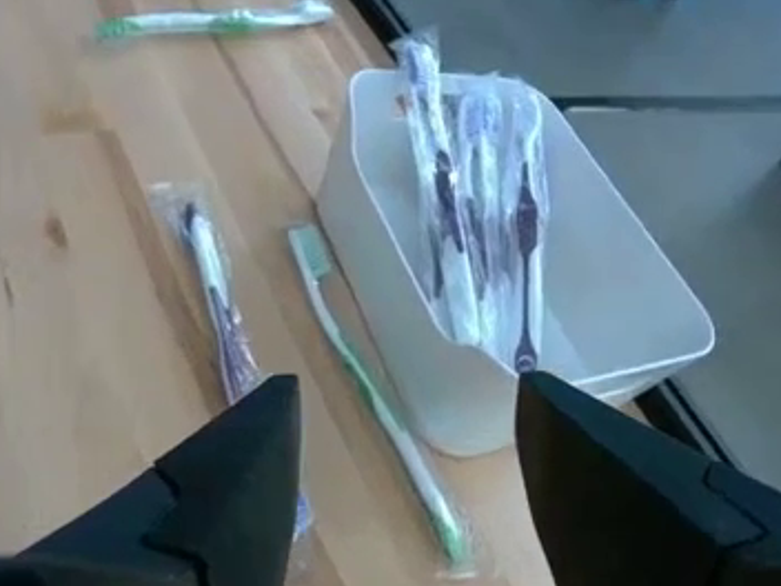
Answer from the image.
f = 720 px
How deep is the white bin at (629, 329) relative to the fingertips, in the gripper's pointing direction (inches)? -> Roughly 10.1 inches.
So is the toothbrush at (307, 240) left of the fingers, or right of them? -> Left, judging by the image.
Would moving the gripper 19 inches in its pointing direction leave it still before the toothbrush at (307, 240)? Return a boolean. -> false
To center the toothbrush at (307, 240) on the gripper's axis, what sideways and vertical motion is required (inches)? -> Move the gripper 1.5 inches to the left and 2.2 inches down.
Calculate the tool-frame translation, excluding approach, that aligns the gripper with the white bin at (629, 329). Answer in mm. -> The sideways and vertical offset from the gripper's axis to the white bin at (629, 329) is 135 millimetres to the right and 100 millimetres down.
